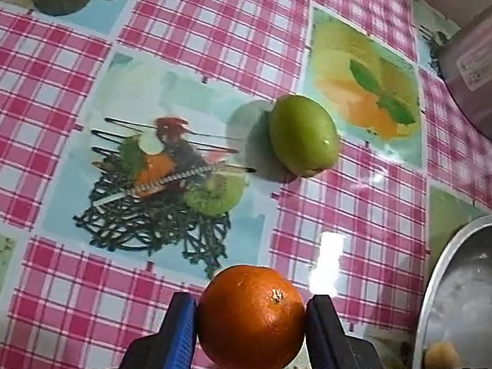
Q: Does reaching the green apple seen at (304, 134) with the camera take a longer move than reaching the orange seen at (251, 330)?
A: yes
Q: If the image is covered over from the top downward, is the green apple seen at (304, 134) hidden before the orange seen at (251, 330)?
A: yes
